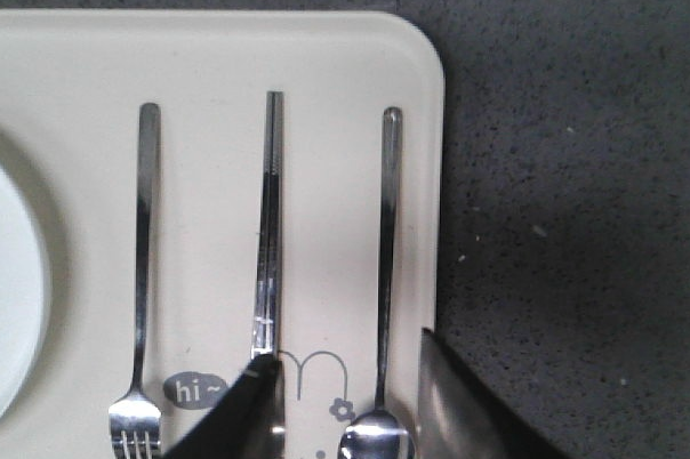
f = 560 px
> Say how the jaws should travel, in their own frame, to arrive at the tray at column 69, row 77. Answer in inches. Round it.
5 in left / 2 in up / 7 in forward
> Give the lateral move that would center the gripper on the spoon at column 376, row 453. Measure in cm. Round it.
1 cm right
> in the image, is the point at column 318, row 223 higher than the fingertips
yes
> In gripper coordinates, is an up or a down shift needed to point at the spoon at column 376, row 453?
down
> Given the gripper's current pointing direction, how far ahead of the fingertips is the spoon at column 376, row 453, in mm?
110 mm
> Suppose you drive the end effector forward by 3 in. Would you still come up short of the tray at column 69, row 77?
yes
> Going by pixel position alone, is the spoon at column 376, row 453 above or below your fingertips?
below
